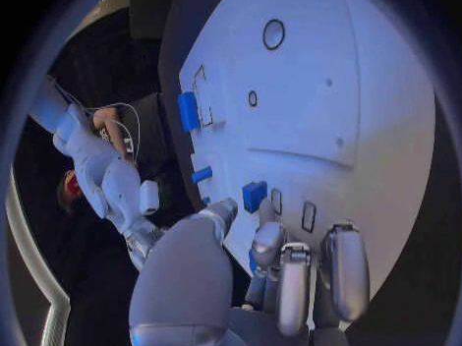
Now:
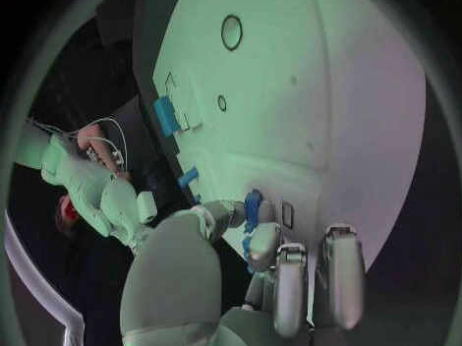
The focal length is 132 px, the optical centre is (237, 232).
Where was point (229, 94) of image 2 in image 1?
[261, 91]
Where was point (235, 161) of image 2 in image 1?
[256, 160]
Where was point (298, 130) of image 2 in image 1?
[329, 128]
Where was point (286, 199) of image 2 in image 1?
[309, 198]
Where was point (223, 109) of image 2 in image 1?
[253, 105]
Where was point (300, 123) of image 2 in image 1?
[331, 122]
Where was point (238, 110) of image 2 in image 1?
[269, 107]
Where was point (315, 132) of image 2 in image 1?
[345, 131]
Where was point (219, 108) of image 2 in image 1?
[249, 104]
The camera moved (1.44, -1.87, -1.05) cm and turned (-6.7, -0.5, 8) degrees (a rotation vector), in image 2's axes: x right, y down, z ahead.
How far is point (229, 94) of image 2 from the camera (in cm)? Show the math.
In image 1: (261, 91)
Lens distortion: too large to triangulate
Estimated depth ≈ 8.9 cm
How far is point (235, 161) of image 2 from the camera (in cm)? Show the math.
In image 1: (256, 160)
Lens distortion: too large to triangulate
Estimated depth ≈ 13.8 cm
